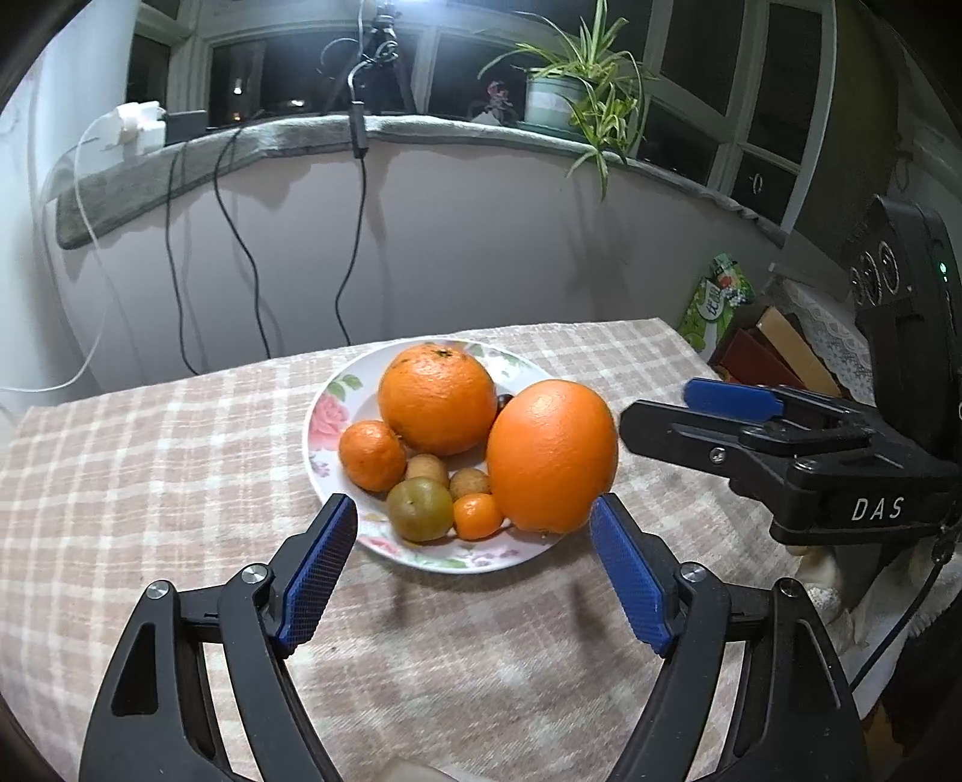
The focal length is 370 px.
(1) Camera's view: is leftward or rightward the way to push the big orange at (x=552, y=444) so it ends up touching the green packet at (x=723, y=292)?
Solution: rightward
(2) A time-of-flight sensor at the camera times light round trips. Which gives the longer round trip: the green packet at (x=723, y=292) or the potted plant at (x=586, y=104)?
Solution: the green packet
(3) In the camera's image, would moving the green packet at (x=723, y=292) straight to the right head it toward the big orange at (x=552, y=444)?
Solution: no
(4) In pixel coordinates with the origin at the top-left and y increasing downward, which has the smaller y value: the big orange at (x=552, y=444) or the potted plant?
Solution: the potted plant
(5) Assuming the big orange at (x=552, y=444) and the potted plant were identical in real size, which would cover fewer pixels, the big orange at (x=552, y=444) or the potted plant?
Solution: the potted plant
